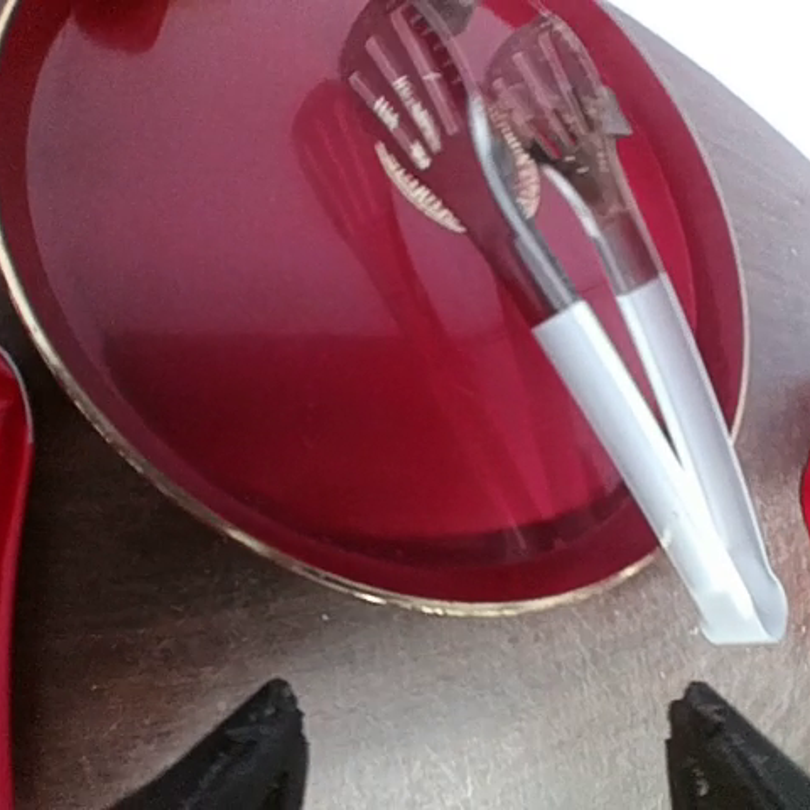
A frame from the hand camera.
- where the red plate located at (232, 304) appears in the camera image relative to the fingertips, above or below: above
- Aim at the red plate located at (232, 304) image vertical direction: up
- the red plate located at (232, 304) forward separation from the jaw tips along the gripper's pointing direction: 3 in
